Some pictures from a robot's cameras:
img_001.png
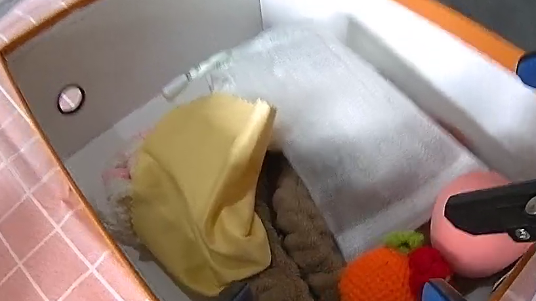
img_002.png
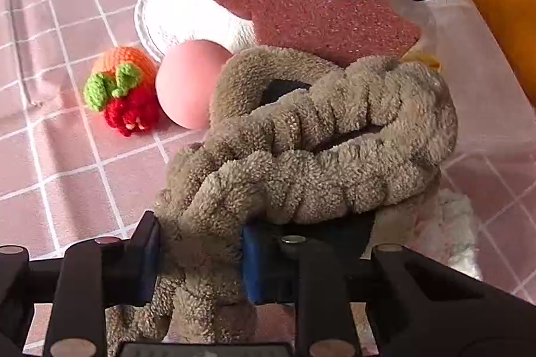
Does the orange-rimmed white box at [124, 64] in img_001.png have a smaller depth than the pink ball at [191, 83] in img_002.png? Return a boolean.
false
